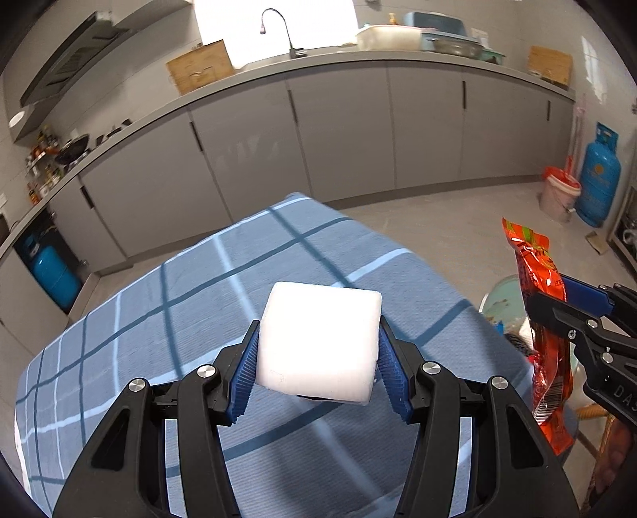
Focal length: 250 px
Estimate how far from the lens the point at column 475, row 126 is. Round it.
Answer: Maybe 93 centimeters.
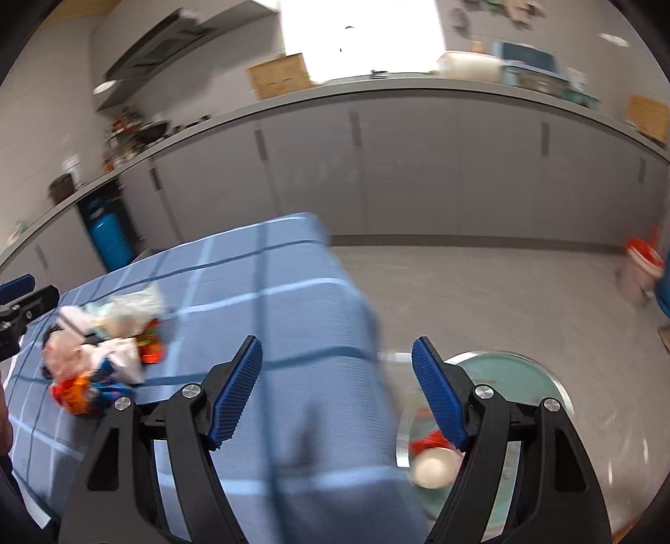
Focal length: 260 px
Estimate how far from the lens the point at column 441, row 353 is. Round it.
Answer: Maybe 73 centimeters.
